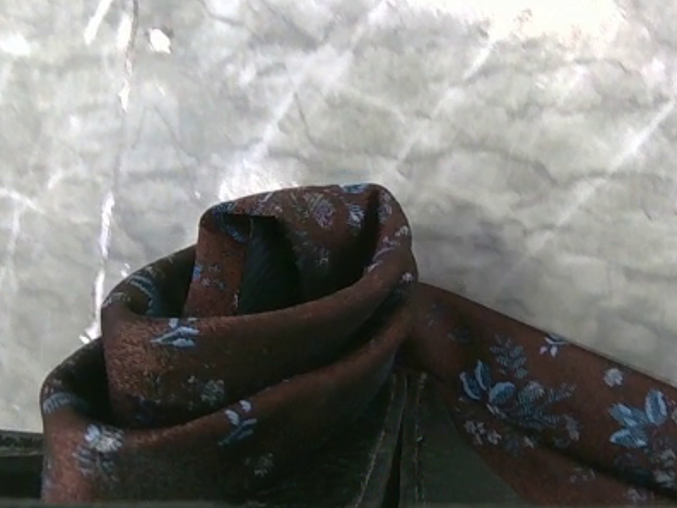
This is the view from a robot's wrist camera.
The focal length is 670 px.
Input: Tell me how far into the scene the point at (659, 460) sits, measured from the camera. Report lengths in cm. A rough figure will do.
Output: 12cm
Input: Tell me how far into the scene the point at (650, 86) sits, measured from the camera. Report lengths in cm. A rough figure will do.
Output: 12cm
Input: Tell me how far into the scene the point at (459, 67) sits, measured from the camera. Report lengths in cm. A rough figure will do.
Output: 14cm
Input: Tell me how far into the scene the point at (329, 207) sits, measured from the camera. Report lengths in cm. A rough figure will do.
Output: 12cm
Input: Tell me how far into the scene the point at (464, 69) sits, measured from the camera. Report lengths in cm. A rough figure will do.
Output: 14cm
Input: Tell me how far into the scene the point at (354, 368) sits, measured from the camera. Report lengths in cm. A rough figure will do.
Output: 10cm
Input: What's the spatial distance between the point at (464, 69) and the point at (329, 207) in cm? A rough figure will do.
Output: 4cm
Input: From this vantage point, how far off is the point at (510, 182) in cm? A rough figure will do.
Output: 14cm
